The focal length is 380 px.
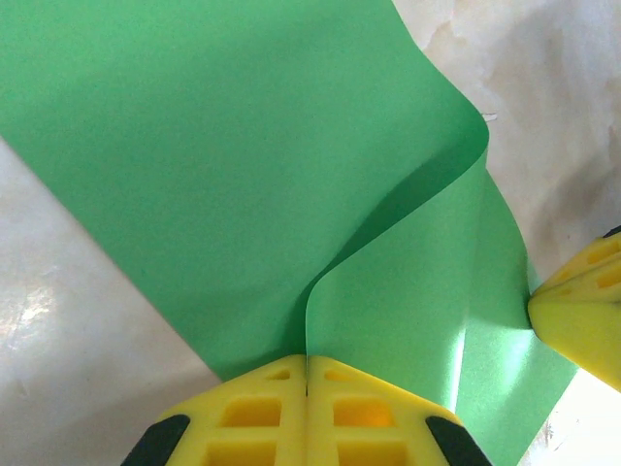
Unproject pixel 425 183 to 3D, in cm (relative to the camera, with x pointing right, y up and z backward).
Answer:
(3.6, 1.6, -11.2)

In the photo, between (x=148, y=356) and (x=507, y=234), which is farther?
(x=507, y=234)

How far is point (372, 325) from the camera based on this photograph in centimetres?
10.1

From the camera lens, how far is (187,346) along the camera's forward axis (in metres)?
0.085

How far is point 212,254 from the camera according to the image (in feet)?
0.284

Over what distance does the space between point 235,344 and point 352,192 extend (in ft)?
0.158

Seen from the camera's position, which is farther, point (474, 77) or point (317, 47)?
point (474, 77)

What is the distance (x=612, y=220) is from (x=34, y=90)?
0.194 metres

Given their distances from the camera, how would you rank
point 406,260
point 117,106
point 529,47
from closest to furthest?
point 117,106, point 406,260, point 529,47

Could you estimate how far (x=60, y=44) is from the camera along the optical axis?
7.4 centimetres

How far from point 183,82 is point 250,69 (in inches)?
0.64

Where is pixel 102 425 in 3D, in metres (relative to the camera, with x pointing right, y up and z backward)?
(-0.042, -0.039, -0.078)

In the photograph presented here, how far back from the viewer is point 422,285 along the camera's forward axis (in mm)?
107

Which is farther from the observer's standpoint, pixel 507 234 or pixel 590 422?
pixel 590 422

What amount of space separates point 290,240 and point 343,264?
1.6 centimetres

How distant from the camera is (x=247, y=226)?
9.0 centimetres

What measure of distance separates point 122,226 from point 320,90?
5.8 centimetres

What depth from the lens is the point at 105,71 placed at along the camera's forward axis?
0.254 feet

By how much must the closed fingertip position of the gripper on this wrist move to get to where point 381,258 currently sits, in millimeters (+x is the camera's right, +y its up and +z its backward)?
(20, 28, -9)

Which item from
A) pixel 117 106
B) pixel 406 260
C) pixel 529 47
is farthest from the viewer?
pixel 529 47

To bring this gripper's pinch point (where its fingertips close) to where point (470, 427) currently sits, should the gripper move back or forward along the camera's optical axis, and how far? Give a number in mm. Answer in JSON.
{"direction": "forward", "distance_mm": 25}

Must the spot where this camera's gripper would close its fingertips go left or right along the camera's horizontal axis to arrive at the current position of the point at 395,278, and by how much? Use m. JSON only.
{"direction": "right", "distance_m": 0.024}

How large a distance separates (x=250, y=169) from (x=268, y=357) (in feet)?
0.148

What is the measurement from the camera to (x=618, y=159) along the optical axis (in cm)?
15.3

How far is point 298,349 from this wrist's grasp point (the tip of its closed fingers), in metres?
0.007

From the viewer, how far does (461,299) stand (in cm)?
11.3

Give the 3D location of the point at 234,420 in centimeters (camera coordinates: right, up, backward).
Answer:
(-1.3, -3.5, -7.2)
